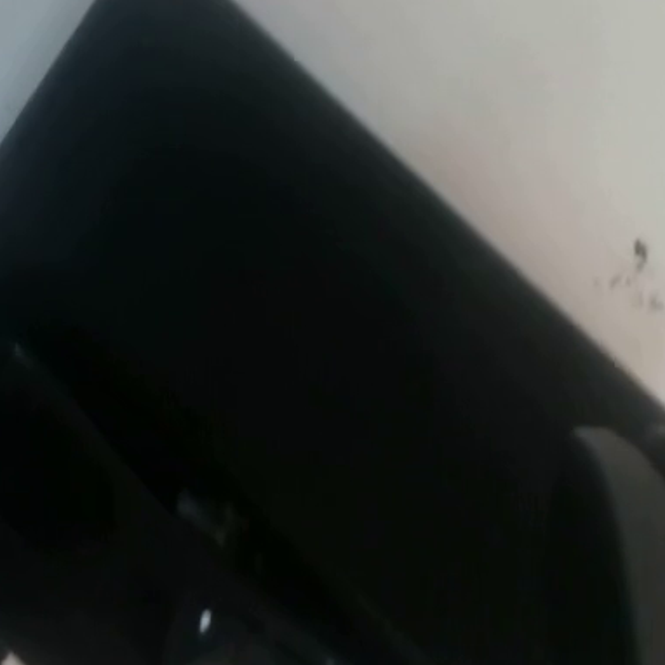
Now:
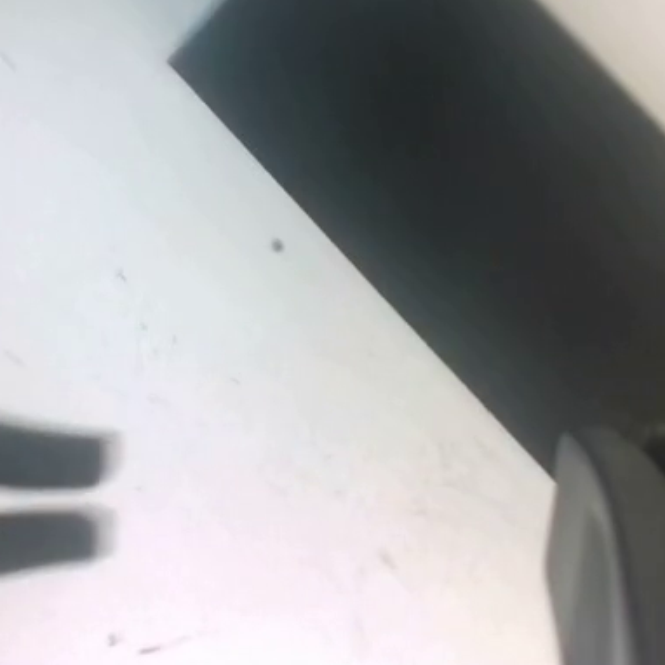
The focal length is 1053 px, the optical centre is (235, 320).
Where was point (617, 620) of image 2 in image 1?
on the gripper
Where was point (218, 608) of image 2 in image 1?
out of view
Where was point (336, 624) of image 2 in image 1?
out of view
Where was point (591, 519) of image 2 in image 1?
on the gripper
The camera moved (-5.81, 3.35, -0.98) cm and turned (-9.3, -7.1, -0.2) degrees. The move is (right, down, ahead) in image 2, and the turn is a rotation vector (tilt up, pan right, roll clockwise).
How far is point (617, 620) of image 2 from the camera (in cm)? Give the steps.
Match in image 1: it moves with the camera, so can't triangulate
Depth by eye ≈ 9.3 cm
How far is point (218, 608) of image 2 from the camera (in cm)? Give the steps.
Match in image 1: out of view, so can't triangulate
Depth by eye ≈ 30.8 cm
